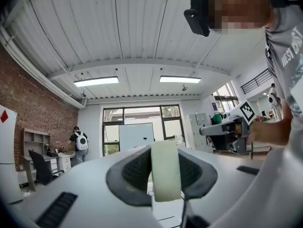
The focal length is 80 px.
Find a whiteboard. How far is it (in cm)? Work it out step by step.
Location: (135, 136)
Edges: (119, 138), (153, 135)
Span in the image = √((153 − 119)² + (138 − 135)²) = 34 px
Real span ≈ 117.2 cm
Depth = focal length × real span / span in the image = 80 × 117.2 / 34 = 275.8 cm
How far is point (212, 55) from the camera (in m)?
1.652
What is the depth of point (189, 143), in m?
3.054
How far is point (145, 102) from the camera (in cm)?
365.1
